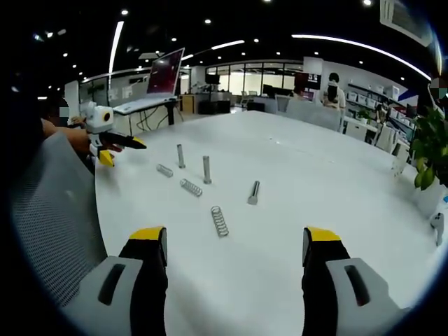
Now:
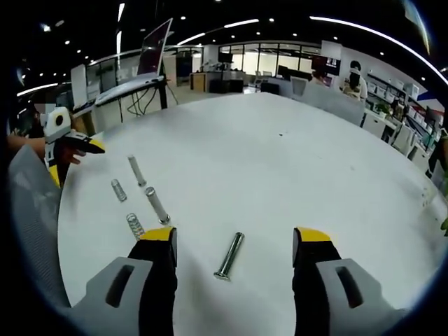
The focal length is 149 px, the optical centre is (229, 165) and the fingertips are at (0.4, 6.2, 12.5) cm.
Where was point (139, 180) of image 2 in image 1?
[180, 163]
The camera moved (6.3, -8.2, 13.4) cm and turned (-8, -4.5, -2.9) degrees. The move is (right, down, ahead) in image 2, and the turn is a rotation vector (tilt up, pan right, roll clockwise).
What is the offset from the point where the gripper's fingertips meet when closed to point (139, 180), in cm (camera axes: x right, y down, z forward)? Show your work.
Match in image 1: (180, 163)
Lens distortion: too large to triangulate
Estimated depth ≈ 21.5 cm
Right of the camera ≈ -15.0 cm
Down from the camera ≈ 2.5 cm
From the fingertips = (right, down, depth) - fingertips = (-15.0, 2.5, 21.5) - (0.4, 6.2, 12.5) = (-15.4, -3.7, 9.0) cm
If I closed now, would that point be between the fingertips? no
